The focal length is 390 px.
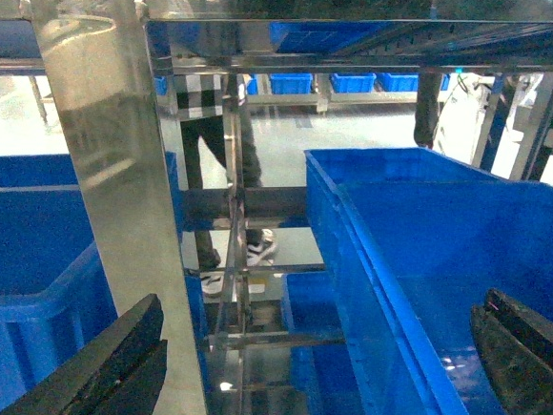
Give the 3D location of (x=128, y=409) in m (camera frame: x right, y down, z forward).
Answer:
(-0.031, 0.043, 0.082)

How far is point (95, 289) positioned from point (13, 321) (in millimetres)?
85

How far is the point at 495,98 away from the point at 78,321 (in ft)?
3.157

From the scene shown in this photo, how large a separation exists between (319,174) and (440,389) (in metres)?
0.543

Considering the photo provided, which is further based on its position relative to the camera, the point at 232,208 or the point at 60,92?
the point at 232,208

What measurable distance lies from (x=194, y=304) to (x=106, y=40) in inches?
5.27

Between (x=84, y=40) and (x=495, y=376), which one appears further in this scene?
(x=84, y=40)

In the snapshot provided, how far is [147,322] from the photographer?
0.090 meters

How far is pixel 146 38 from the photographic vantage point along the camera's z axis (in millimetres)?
132

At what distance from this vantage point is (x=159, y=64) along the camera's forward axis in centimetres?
15.2

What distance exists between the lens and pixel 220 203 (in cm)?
101.0

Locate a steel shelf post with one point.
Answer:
[119, 164]

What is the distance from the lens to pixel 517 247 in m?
0.604

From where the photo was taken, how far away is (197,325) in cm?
21.7

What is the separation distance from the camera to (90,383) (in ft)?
0.228

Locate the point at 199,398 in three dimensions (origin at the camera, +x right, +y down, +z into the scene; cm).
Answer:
(-4.6, 11.6, 23.4)

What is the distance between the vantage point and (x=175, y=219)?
173 millimetres
